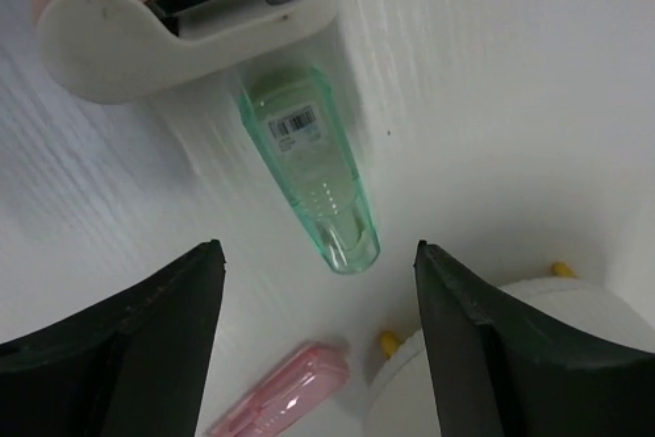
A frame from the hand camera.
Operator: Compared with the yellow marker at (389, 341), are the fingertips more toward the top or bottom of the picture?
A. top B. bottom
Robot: A
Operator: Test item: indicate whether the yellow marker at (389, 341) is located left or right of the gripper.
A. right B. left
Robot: A
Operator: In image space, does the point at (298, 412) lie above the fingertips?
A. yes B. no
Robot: B
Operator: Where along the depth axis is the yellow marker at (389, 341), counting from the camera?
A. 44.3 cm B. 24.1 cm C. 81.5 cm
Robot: B
